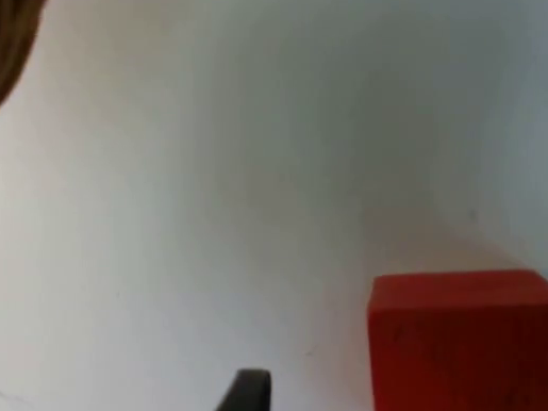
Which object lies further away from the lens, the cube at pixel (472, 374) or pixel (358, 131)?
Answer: Pixel (358, 131) is the more distant one.
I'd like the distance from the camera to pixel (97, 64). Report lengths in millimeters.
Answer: Close to 220 mm.
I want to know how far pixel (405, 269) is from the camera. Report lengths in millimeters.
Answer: Estimated at 204 mm.
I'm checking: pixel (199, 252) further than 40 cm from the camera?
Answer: no
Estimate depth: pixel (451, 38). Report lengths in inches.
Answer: Pixel (451, 38) sits about 7.9 in away.
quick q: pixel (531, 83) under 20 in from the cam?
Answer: yes
